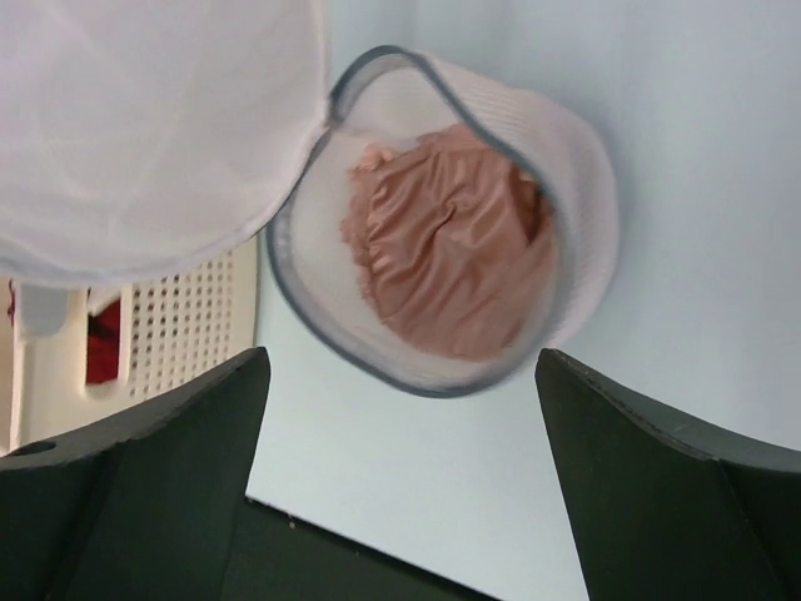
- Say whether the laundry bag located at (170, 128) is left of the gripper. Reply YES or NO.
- YES
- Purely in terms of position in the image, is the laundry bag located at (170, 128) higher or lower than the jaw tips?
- higher
